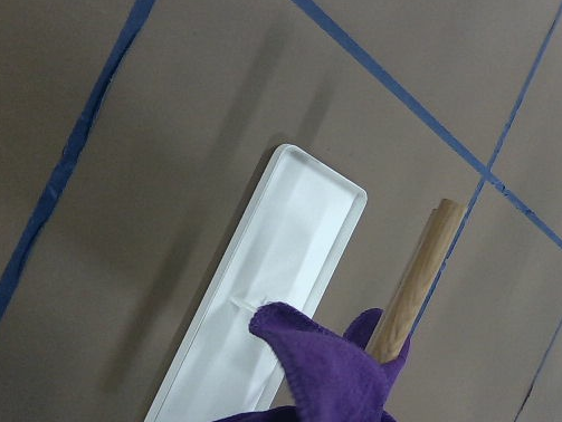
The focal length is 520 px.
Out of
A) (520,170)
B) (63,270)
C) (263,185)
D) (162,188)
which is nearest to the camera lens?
(63,270)

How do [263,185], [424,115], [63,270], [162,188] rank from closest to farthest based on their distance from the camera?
1. [63,270]
2. [162,188]
3. [263,185]
4. [424,115]

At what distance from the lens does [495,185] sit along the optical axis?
1.899 feet

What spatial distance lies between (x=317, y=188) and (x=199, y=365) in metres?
0.161

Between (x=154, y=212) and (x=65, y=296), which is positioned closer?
(x=65, y=296)

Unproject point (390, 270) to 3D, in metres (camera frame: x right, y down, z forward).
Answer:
(0.105, 0.058, 0.501)

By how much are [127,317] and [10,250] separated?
0.087 m

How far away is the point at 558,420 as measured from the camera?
0.943m

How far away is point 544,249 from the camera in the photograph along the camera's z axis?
70.3cm

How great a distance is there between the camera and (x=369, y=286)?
0.488m

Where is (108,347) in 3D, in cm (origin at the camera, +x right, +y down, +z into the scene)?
(-11.1, 8.8, 33.4)

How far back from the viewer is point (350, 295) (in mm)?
474

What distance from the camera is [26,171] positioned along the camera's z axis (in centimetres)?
27.6

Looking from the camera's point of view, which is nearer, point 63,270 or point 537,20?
point 63,270

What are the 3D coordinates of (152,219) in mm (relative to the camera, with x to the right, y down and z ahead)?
(-81, 5, 329)

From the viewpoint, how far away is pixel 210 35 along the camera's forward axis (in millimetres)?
319

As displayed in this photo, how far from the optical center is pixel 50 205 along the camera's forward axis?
0.288m

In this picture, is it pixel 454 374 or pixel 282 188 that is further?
pixel 454 374

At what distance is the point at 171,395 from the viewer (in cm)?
37.5

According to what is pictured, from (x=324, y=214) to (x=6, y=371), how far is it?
0.807ft

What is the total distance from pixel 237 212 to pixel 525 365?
0.611 meters

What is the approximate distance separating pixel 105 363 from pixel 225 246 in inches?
4.31

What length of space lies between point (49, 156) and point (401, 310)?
21.2cm
